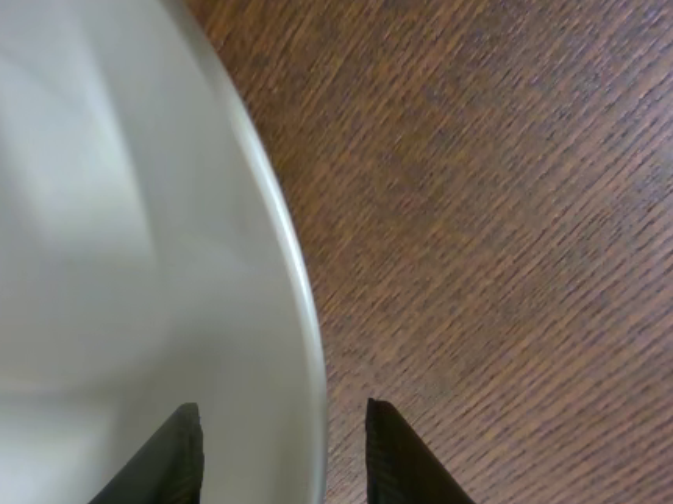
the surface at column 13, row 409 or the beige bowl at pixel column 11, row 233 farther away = the surface at column 13, row 409
